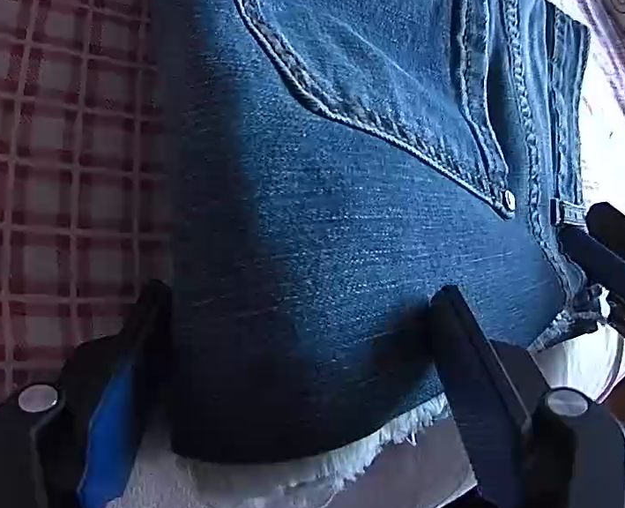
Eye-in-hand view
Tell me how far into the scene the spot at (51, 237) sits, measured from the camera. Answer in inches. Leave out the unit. 4.7
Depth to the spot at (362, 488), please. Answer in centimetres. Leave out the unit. 17.0
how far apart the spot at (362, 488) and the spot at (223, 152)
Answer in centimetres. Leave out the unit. 12.3
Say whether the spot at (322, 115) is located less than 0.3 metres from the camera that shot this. Yes.
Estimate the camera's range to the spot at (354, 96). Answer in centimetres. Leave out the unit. 13.3
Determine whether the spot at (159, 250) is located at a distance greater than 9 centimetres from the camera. Yes.
